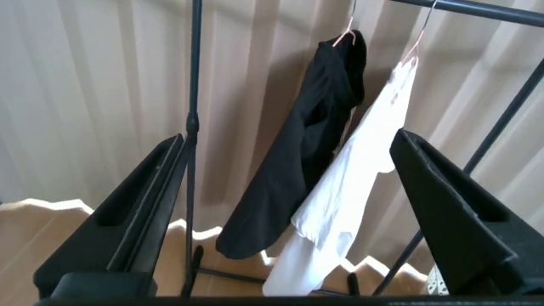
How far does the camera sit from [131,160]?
939 millimetres

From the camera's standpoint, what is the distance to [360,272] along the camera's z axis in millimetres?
1384
